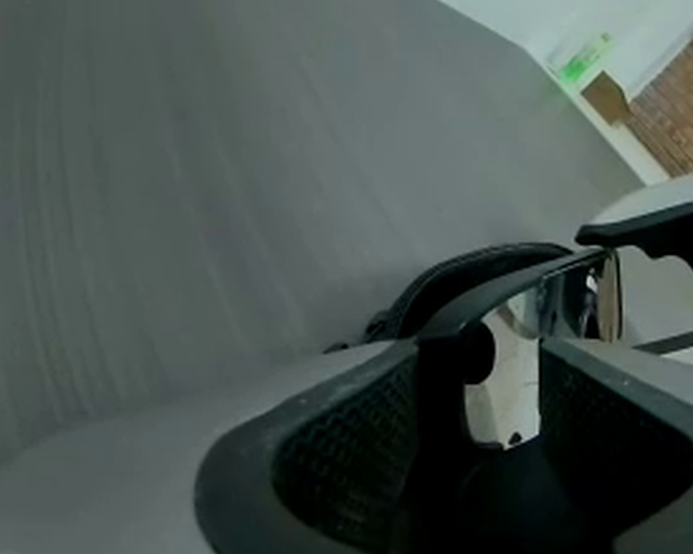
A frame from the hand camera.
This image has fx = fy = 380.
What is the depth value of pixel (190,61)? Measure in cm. 18.1 cm
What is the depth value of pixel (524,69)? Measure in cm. 69.8 cm
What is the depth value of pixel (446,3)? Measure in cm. 62.2 cm
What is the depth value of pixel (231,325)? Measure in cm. 13.5 cm
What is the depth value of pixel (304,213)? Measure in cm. 17.8 cm
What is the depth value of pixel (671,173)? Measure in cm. 128.7 cm
